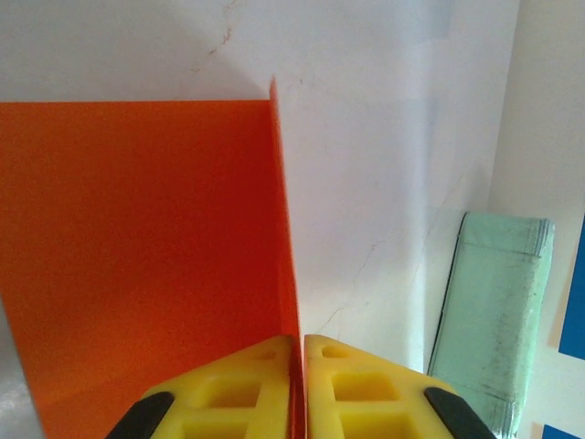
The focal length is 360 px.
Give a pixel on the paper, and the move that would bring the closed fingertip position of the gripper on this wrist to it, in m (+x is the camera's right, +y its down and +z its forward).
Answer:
[146,239], offset (-0.045, -0.029, 0.013)

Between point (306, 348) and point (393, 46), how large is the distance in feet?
0.67

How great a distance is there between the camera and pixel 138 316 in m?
0.11

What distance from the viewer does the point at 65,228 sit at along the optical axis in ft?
0.29

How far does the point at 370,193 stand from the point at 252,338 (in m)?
0.12

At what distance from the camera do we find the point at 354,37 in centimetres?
18.5

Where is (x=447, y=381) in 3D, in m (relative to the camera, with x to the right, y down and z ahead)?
(0.174, 0.183, 0.402)

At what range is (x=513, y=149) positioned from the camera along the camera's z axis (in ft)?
1.99

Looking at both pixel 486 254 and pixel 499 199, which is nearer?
pixel 486 254

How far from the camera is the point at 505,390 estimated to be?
36.8 centimetres

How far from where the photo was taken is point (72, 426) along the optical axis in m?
0.10

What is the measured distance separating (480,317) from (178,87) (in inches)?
15.86

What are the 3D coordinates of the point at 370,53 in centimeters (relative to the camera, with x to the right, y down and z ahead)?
(4.4, -9.3, 20.1)

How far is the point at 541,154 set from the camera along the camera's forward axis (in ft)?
1.91

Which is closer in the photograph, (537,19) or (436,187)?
(436,187)

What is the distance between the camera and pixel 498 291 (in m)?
0.39

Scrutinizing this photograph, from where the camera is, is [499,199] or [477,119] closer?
[477,119]

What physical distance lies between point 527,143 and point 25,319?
2.290 ft
